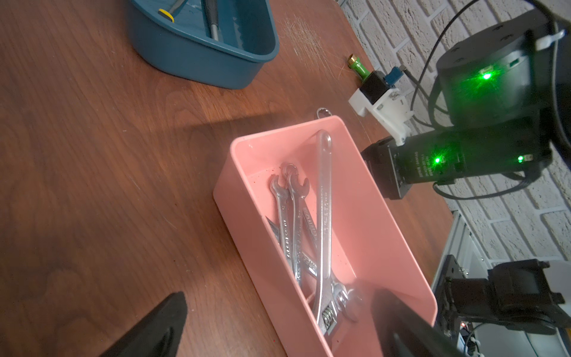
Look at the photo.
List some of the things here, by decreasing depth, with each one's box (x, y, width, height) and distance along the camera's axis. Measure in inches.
silver metal wrench: [282, 163, 37, 89]; 10.4 in
silver metal wrench: [287, 168, 23, 118]; 10.2 in
pink plastic bin: [214, 116, 223, 241]; 10.1 in
silver metal wrench: [270, 175, 24, 95]; 9.7 in
silver metal wrench: [266, 217, 51, 62]; 9.4 in
silver metal wrench: [312, 130, 27, 205]; 8.9 in
blue plastic bin: [126, 0, 153, 89]; 7.6 in

